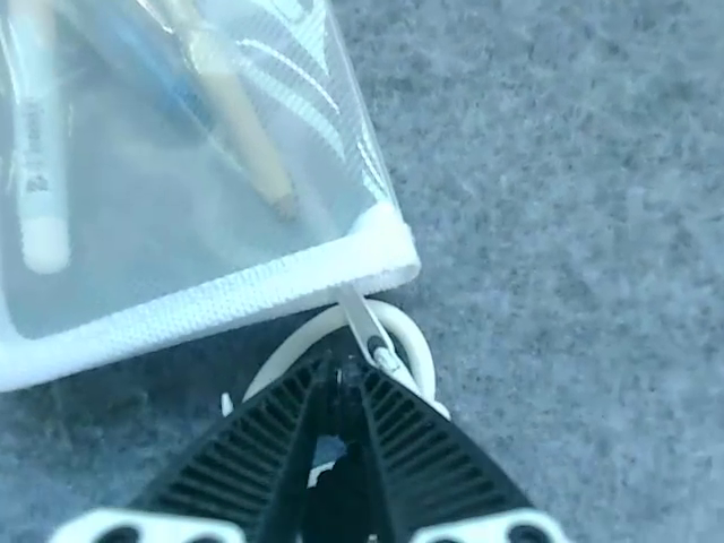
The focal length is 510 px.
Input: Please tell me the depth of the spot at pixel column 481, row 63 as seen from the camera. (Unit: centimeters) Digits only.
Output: 15.1
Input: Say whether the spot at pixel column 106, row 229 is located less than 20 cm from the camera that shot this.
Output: yes
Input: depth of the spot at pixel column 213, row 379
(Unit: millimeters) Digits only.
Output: 141
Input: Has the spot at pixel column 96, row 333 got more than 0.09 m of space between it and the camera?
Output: yes
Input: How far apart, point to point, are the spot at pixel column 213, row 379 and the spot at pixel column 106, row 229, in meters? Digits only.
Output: 0.049
